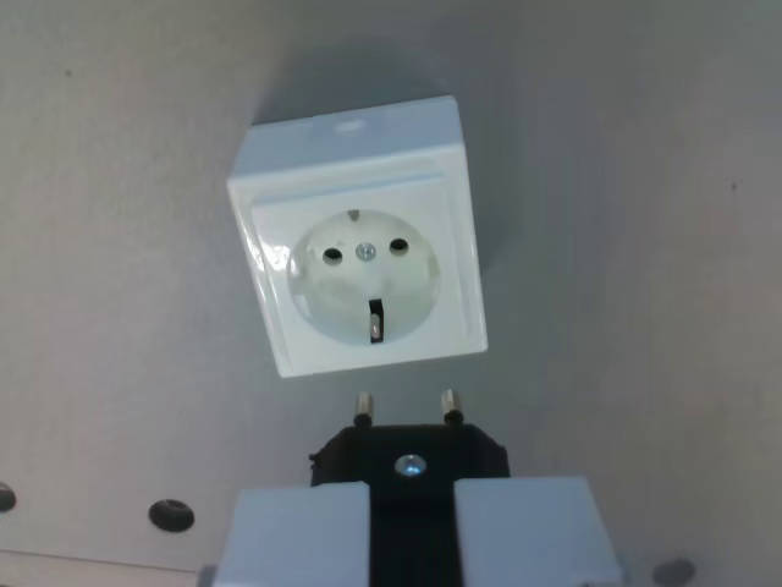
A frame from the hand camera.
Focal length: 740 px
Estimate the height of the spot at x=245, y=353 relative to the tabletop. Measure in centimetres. 0.0 cm
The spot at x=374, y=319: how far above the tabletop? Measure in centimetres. 4.4 cm
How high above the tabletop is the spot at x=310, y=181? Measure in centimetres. 5.1 cm
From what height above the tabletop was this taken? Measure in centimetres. 22.5 cm
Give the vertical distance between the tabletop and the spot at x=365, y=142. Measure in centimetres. 3.5 cm
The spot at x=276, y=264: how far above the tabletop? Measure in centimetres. 5.2 cm
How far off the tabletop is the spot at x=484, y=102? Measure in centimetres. 0.0 cm
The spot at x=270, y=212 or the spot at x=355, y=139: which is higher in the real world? the spot at x=270, y=212
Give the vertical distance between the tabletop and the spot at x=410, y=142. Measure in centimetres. 4.0 cm
